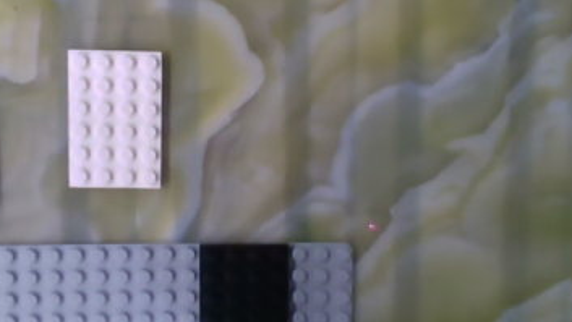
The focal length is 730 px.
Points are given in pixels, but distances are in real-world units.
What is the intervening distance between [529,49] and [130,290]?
166 mm

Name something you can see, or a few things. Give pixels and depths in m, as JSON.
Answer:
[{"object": "marbled green mat", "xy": [493, 75], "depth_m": 0.266}, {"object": "black brick", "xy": [245, 298], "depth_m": 0.262}, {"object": "white brick", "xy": [114, 120], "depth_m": 0.251}]

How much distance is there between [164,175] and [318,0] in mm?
82

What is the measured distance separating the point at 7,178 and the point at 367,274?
134mm

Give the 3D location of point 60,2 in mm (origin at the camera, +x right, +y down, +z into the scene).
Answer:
(-77, -54, 247)

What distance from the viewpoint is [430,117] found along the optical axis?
10.45 inches

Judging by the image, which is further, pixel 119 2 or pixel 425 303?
pixel 425 303

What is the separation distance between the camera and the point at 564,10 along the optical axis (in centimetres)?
26.6

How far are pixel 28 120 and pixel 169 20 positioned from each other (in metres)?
0.060

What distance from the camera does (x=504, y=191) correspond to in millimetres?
272

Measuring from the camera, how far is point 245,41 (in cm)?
25.5

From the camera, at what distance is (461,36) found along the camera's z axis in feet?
0.863

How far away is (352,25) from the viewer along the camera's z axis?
0.848 ft

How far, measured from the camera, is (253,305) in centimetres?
26.2

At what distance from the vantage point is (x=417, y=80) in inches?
10.36

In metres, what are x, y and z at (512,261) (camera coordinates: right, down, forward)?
(0.083, 0.037, 0.275)
